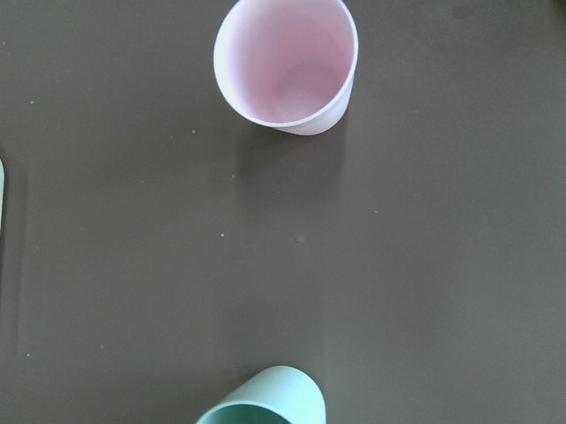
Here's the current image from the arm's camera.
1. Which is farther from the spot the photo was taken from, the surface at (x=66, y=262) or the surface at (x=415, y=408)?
Looks like the surface at (x=66, y=262).
